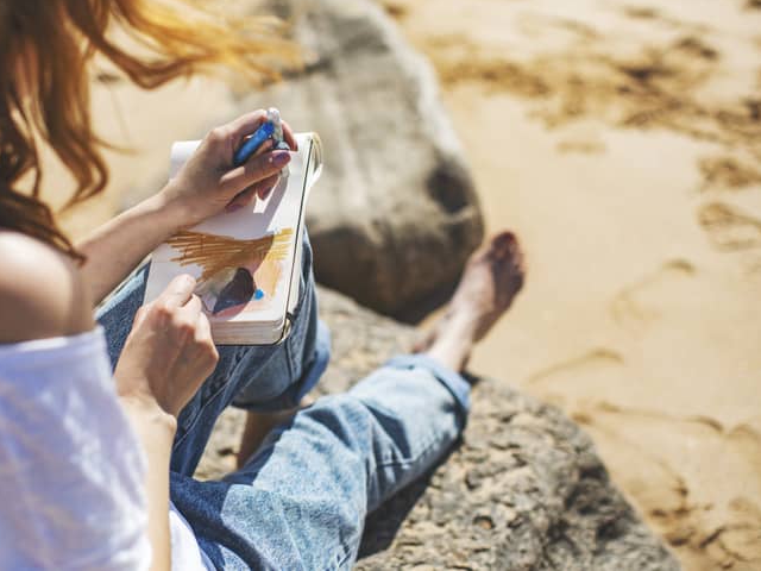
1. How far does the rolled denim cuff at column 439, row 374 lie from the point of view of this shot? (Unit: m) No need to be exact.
1.73 m or so.
